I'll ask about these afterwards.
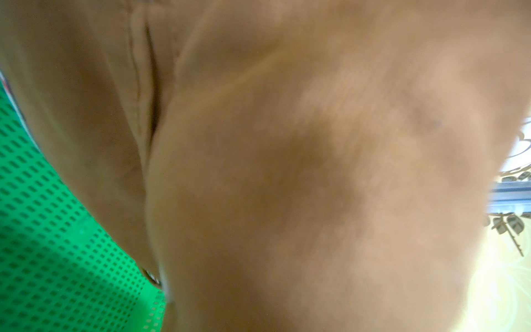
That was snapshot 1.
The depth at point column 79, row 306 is 207 mm.
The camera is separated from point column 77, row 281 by 206 mm.
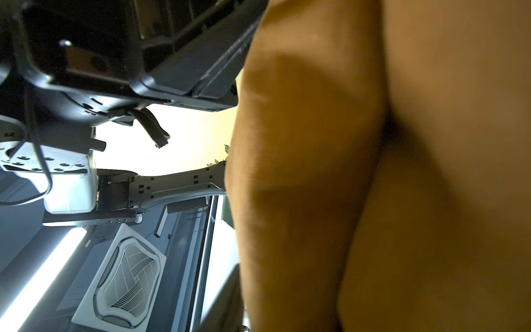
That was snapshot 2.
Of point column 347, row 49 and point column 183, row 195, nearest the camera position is point column 347, row 49.
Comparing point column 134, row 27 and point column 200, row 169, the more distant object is point column 200, row 169.
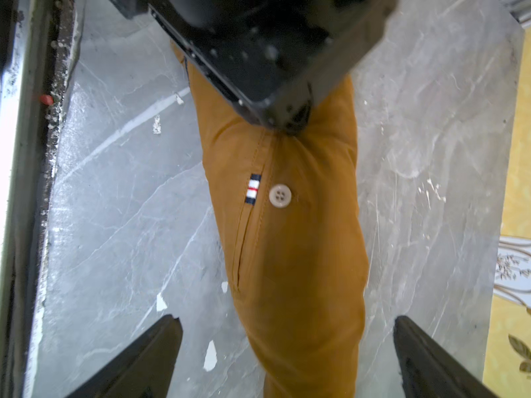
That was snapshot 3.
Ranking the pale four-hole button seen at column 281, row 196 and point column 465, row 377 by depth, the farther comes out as the pale four-hole button seen at column 281, row 196.
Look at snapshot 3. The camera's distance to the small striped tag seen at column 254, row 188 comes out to 133 mm.
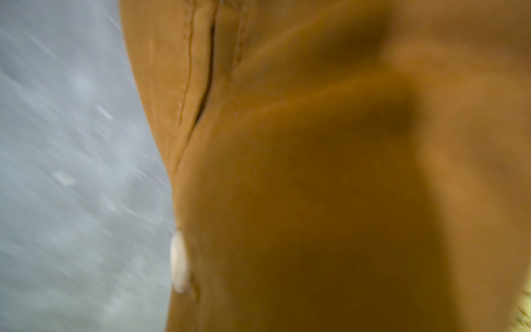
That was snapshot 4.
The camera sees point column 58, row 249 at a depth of 100 mm.
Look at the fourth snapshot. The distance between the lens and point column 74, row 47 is 84 mm.
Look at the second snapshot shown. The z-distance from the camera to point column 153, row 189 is 350 mm.
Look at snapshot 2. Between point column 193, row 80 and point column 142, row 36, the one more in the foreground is point column 142, row 36.
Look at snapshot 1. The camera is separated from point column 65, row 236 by 196 mm.
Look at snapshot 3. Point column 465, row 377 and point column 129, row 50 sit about 264 mm from each other.
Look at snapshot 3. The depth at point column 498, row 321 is 455 mm.
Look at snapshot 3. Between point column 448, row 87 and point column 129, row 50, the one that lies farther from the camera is point column 448, row 87.
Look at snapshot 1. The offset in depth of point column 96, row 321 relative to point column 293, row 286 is 159 mm.
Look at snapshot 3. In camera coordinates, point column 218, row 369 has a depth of 226 mm.
